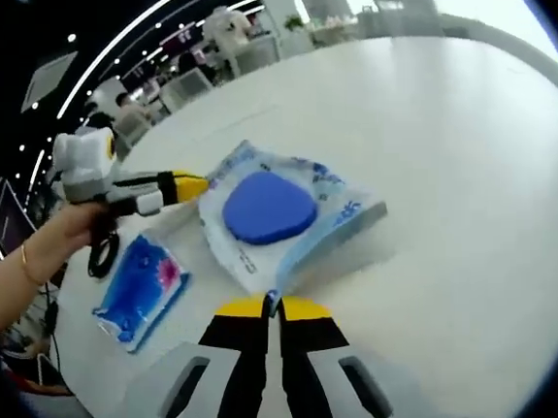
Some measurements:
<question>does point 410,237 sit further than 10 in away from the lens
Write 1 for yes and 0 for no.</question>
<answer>0</answer>
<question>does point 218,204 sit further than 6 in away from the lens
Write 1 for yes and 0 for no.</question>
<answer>1</answer>
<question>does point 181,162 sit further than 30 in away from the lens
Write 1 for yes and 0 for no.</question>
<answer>0</answer>
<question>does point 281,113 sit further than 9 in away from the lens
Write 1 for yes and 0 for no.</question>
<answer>1</answer>
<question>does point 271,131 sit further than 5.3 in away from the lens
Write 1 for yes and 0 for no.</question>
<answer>1</answer>
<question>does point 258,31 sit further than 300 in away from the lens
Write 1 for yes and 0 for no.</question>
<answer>0</answer>
